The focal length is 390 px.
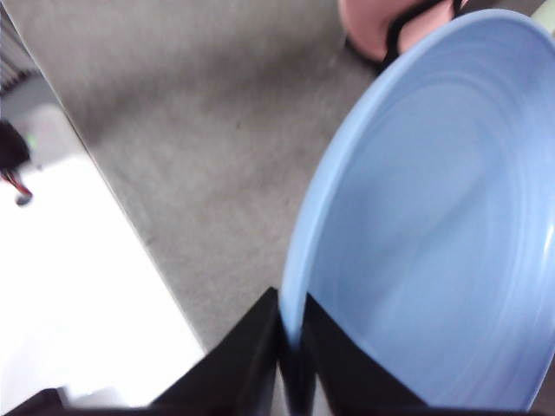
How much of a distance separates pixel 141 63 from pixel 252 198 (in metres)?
0.234

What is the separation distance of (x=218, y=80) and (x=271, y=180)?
0.151 metres

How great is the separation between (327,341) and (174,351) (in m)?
0.303

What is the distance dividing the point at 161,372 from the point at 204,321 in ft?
0.179

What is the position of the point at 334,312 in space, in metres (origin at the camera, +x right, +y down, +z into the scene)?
(0.018, 0.039, 0.144)

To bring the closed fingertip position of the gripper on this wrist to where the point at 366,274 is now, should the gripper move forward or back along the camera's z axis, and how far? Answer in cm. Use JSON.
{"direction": "forward", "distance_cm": 3.0}

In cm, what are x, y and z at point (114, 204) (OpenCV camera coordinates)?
(-17.9, -0.3, 41.2)

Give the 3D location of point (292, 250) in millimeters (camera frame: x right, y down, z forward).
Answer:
(2, 11, 98)

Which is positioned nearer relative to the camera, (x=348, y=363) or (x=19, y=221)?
(x=348, y=363)

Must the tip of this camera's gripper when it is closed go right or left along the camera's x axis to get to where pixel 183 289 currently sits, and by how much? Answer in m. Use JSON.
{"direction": "left", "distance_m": 0.097}

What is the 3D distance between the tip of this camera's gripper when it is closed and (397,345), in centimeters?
7.3

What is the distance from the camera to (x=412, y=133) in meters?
0.151

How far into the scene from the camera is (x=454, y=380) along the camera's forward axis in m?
0.190

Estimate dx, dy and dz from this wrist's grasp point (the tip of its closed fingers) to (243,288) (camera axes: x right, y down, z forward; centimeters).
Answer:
(-3.9, 4.7, 24.2)

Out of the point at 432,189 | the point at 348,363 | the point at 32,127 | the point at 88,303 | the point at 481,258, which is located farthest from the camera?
the point at 32,127

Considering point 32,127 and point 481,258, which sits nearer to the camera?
point 481,258

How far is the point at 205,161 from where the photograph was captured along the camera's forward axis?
1.387 ft

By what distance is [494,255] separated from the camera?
195 millimetres

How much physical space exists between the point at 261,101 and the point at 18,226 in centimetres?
29.0

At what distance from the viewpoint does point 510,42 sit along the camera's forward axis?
148 millimetres

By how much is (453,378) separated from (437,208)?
3.42 inches

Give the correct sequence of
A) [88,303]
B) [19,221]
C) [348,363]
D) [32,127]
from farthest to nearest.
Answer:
[32,127] > [19,221] > [88,303] > [348,363]

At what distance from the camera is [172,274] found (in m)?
0.378

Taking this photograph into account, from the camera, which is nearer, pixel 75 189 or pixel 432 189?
pixel 432 189

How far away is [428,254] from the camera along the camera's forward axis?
0.563ft

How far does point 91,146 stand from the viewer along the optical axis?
1.448 feet

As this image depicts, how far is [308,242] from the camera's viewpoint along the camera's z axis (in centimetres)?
9.5
